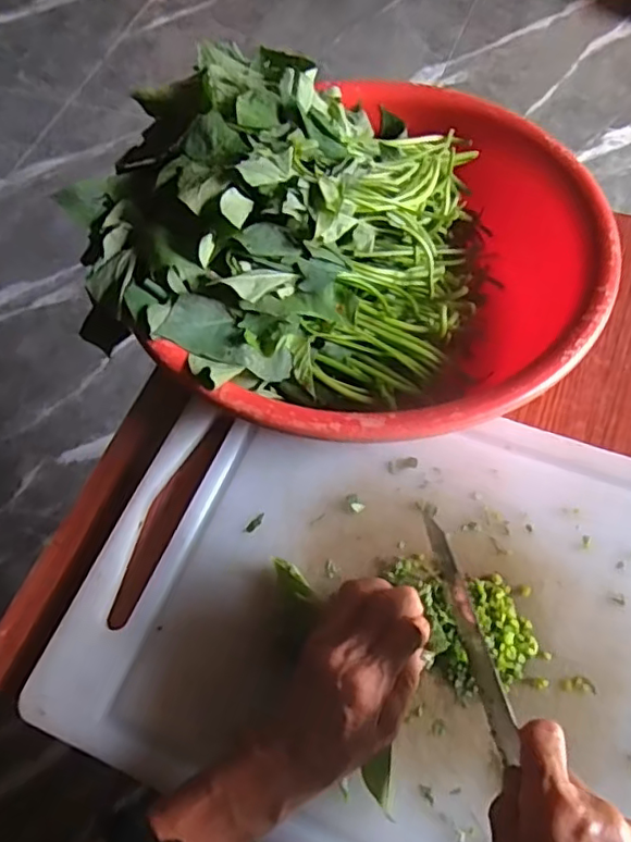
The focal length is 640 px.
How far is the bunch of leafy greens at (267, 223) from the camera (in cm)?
46.4
